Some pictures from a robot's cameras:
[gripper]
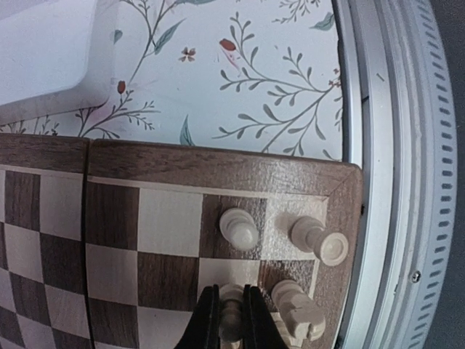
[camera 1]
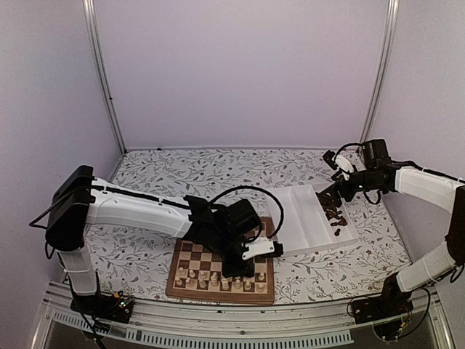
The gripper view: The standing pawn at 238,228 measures 2.1 centimeters across.
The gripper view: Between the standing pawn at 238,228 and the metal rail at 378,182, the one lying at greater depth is the metal rail.
